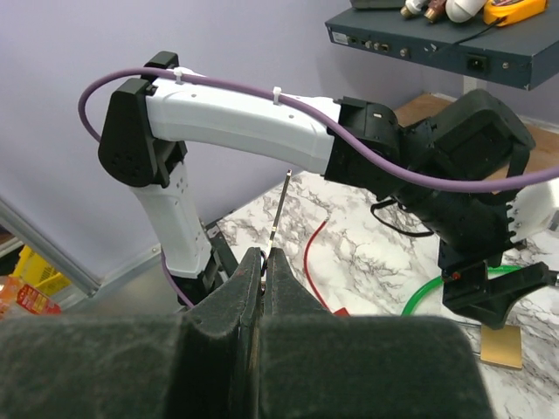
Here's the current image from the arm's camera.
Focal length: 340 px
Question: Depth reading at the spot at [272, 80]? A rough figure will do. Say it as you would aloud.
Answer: seven hundred eighty-six millimetres

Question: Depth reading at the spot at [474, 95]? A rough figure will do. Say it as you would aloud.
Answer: two hundred eighty-eight millimetres

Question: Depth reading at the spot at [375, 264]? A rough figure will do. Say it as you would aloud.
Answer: six hundred thirteen millimetres

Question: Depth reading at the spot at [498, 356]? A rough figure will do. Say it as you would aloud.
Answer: four hundred thirty-two millimetres

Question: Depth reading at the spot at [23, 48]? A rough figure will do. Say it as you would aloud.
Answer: five hundred fifty-nine millimetres

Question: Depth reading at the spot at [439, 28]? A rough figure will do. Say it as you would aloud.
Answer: four hundred eighty-seven millimetres

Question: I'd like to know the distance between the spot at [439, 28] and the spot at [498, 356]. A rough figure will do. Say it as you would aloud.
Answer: four hundred fifty-four millimetres

